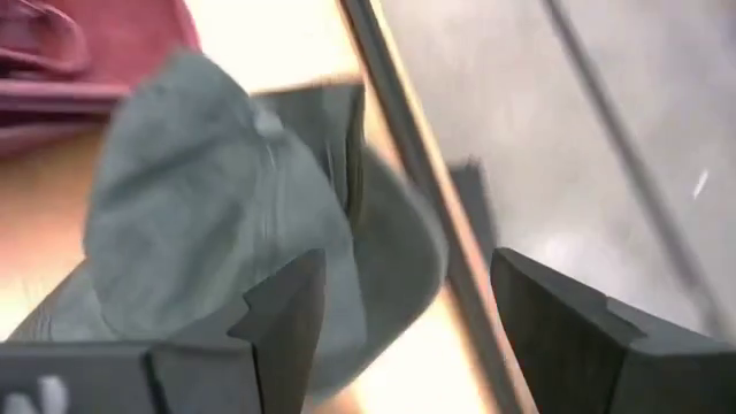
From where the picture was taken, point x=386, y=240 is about 28.4 centimetres away.
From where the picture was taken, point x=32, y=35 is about 25.4 centimetres away.
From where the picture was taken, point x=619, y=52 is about 172.3 centimetres away.
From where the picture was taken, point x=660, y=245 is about 152.0 centimetres away.
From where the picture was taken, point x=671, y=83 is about 175.9 centimetres away.
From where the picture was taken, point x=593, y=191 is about 149.8 centimetres away.
